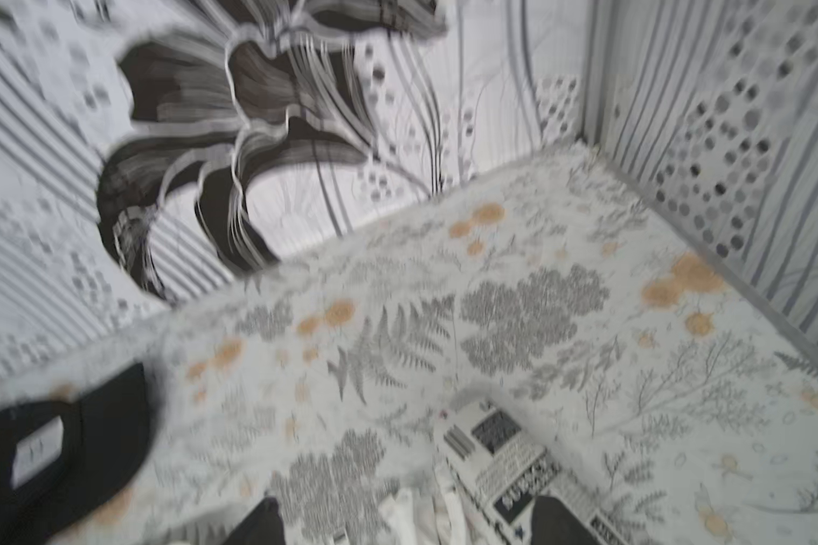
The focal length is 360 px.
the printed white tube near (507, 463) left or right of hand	right
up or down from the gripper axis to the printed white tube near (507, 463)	down
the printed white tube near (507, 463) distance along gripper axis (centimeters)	13
